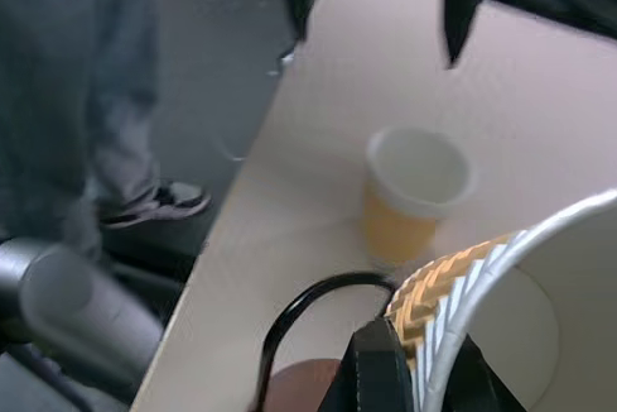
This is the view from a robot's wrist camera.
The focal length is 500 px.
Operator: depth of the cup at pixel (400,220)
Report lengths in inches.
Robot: 13.1 inches.
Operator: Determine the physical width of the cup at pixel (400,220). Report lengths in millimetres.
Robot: 63 millimetres.
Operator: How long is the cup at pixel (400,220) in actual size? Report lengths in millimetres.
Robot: 95 millimetres.
